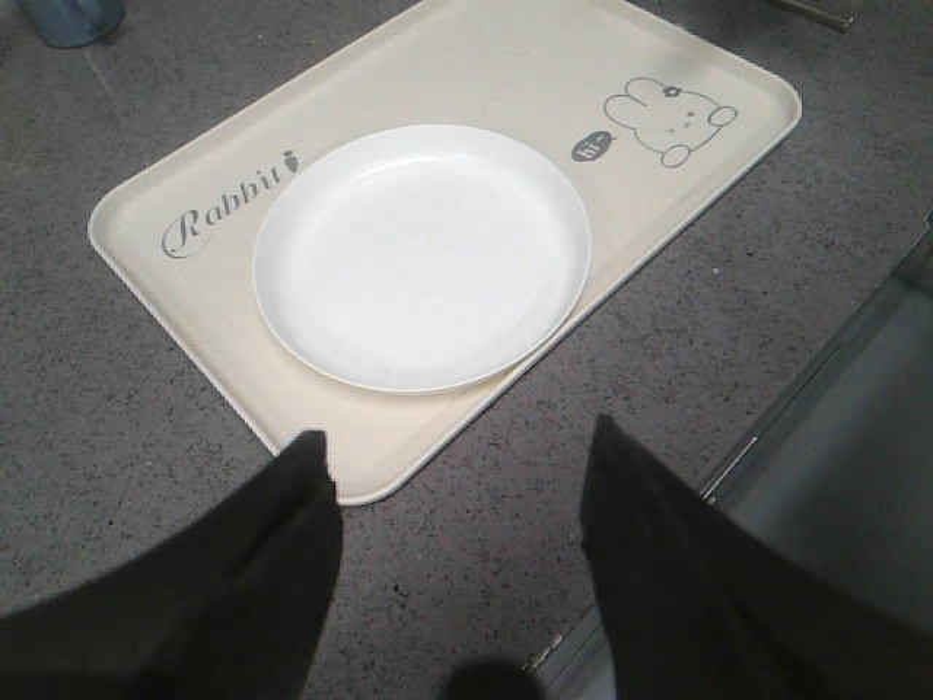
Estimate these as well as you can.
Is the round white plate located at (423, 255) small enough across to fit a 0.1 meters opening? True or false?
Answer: False.
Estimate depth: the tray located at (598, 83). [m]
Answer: Roughly 0.476 meters from the viewpoint.
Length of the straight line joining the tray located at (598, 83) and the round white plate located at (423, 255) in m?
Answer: About 0.179 meters.
